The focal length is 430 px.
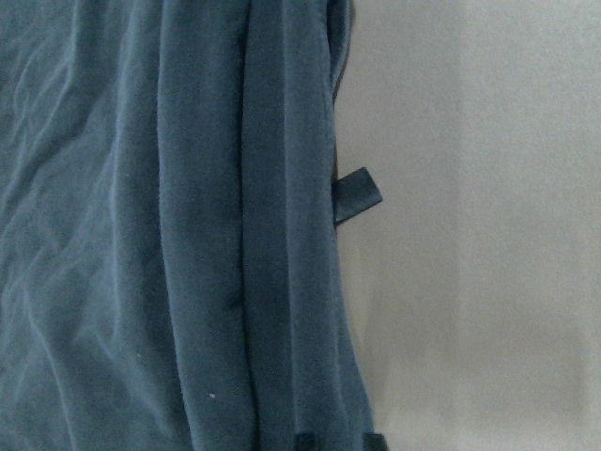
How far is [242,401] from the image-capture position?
17.7 centimetres

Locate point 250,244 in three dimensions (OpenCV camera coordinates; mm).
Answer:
(-22, 9, 183)

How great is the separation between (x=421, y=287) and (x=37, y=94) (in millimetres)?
269

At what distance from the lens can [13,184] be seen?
0.29 m

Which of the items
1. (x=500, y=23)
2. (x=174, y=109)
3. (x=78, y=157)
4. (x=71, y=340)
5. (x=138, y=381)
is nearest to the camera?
(x=500, y=23)

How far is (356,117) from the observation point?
0.612 feet

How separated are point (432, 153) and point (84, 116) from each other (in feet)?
0.67

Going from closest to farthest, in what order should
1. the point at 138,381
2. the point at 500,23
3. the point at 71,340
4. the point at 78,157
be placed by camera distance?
1. the point at 500,23
2. the point at 138,381
3. the point at 71,340
4. the point at 78,157

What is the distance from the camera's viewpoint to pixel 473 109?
166 millimetres

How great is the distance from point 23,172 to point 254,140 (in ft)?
0.64

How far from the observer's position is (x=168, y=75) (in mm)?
186

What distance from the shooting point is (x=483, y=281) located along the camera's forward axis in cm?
16.2

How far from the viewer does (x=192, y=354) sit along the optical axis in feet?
0.58

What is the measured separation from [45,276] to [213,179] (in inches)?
5.79

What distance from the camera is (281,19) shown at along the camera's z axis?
18.1cm

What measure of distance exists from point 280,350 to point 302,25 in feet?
0.43

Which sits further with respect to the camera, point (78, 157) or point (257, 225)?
point (78, 157)

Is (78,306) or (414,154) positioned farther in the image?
(78,306)

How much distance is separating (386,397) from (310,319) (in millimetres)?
46

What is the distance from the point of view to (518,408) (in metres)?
0.15

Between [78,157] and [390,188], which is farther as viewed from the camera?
[78,157]

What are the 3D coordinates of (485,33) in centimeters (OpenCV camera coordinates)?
(7.0, -7.2, 16.5)

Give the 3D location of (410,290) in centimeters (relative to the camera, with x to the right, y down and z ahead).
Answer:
(4.3, 2.7, 17.3)
